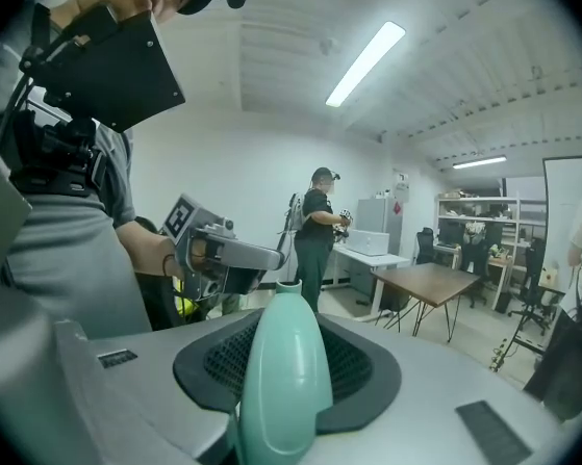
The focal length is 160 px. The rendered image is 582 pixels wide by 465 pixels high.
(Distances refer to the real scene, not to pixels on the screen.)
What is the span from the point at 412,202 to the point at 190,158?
5439 millimetres

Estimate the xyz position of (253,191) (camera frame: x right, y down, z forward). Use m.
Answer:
(-0.727, -0.787, 2.956)

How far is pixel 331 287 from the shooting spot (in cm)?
343.5

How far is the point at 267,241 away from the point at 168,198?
2162mm

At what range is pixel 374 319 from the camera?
7.255 ft

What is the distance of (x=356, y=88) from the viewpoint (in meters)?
2.13

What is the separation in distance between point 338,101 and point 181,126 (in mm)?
3031

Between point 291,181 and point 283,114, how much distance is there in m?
1.51

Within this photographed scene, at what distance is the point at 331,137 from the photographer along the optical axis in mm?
3206

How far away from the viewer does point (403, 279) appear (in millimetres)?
1398

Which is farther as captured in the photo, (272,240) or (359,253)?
(272,240)

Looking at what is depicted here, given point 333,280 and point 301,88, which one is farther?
point 333,280

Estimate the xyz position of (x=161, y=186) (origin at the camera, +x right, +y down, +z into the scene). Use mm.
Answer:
(-2535, -882, 2507)

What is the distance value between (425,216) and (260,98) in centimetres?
556.7

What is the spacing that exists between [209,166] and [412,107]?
4.30 meters

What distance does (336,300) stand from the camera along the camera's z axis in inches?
115.01

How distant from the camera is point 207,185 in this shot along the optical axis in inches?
107.66

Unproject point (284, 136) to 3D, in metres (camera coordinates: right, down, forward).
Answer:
(-0.125, -1.991, 2.967)

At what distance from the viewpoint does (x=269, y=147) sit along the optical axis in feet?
9.58

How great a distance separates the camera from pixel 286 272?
3326mm
